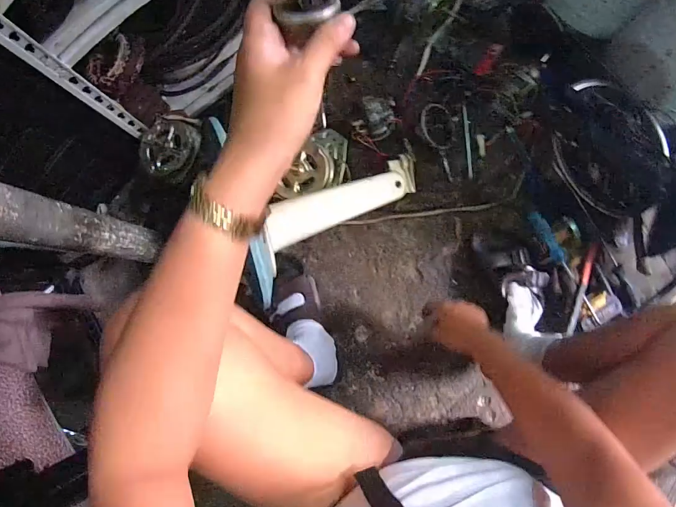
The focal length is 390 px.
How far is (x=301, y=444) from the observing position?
1.143 ft

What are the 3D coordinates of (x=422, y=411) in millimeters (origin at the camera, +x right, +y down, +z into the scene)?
(159, 303, 683)

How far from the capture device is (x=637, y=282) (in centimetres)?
64.5

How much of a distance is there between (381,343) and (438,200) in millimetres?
298

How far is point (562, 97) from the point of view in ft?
2.112

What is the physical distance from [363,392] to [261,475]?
15.86 inches

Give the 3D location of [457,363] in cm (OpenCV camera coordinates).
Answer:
(22.8, 20.9, 69.1)

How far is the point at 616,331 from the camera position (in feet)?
1.215

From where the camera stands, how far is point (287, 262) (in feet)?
2.342

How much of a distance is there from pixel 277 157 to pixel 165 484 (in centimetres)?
21.5

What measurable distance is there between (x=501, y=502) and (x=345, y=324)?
0.485 metres

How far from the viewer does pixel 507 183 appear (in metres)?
0.696

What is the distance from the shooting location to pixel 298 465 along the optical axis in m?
0.334

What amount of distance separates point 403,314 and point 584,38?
72.4 cm

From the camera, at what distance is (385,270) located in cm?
72.5

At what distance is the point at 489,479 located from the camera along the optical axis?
0.298 metres

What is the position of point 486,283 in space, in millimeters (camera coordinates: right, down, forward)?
(277, 53, 683)
